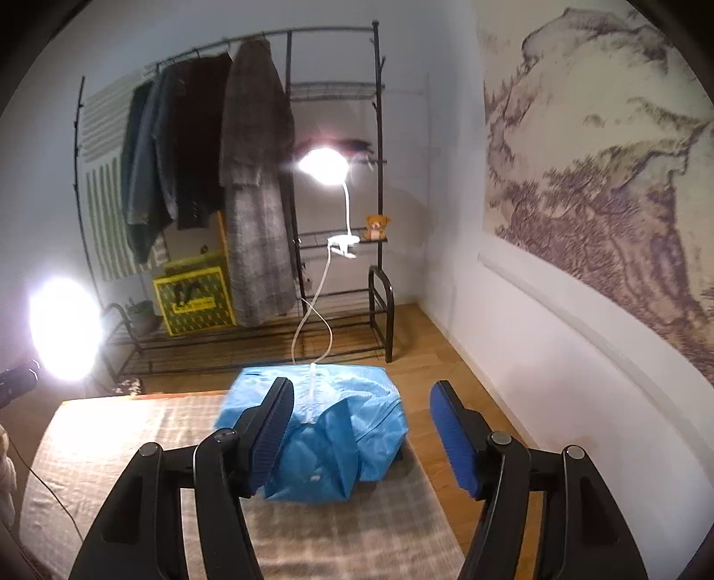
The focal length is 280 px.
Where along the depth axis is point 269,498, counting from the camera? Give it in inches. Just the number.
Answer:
14.2
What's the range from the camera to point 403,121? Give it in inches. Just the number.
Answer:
50.6
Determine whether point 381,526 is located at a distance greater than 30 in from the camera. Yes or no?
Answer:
No.
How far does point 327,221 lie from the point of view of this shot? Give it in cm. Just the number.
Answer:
143.6
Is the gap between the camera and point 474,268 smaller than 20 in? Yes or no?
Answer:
No.
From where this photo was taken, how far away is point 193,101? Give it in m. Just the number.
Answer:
0.555
